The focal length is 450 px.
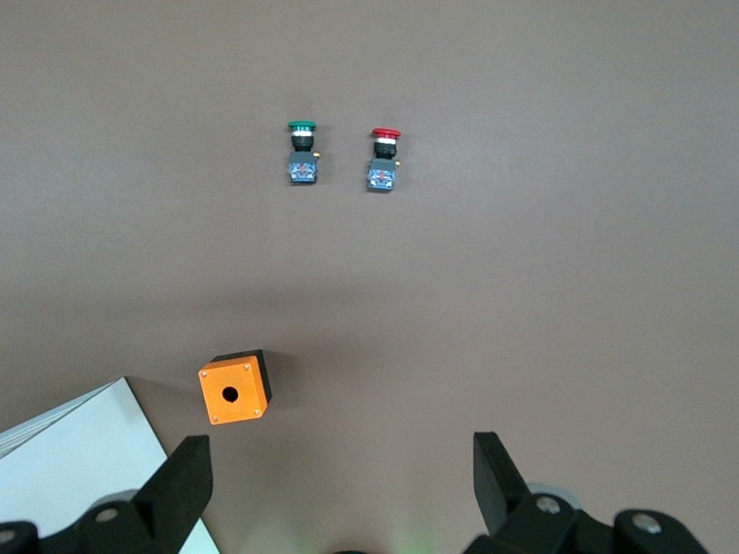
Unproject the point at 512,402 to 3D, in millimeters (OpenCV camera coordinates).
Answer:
(208, 184, 662)

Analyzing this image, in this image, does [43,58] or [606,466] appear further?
[606,466]

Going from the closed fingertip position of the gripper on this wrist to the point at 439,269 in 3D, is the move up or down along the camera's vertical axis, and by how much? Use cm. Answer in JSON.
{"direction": "up", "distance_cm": 7.3}

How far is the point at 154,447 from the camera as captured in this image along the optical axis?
65.7cm

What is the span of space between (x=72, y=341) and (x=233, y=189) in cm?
33.3

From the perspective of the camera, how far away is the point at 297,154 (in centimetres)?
58.7

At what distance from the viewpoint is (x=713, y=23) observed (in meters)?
0.576

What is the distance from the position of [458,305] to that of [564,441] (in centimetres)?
26.8

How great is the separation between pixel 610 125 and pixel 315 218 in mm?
419

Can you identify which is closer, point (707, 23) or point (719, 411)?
point (707, 23)

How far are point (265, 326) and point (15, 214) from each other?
1.262 ft

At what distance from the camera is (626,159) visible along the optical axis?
605 millimetres

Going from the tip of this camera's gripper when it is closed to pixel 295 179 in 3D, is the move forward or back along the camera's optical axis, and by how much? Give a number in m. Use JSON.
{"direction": "forward", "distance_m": 0.426}

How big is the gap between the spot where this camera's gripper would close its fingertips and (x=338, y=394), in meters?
0.514

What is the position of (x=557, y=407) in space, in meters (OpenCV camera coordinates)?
(0.276, 0.193, 0.663)

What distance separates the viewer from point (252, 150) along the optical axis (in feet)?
2.001

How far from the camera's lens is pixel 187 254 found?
0.633m

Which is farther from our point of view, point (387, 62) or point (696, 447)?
point (696, 447)

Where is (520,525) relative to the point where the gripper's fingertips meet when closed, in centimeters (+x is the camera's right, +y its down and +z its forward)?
(4.4, -0.5, -6.5)

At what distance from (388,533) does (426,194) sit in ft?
1.732

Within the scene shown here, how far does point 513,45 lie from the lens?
58.4cm

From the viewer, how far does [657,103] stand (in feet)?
1.944

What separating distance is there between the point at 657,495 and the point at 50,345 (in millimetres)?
948

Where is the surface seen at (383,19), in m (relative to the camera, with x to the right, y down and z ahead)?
(0.015, -0.340, 0.580)

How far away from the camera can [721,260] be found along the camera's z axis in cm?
62.5
